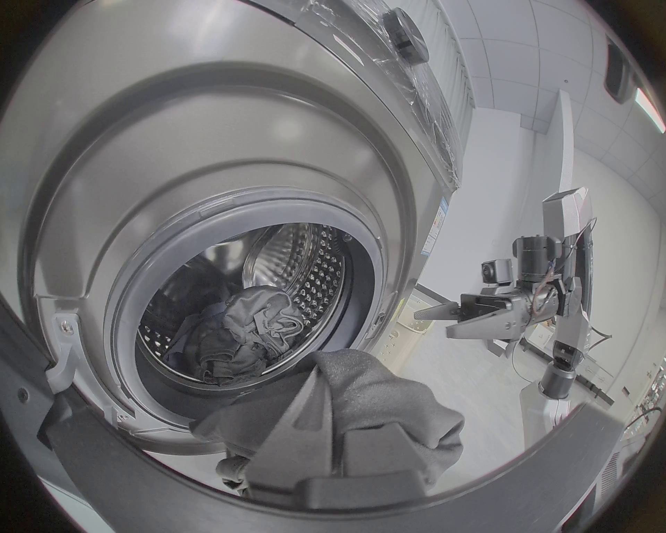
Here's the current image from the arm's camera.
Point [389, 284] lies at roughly 29.3 centimeters from the camera.
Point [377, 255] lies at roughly 21.4 centimeters from the camera.
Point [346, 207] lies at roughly 14.9 centimeters from the camera.
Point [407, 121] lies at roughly 13.7 centimeters from the camera.
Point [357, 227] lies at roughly 16.8 centimeters from the camera.
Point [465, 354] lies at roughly 114.5 centimeters from the camera.
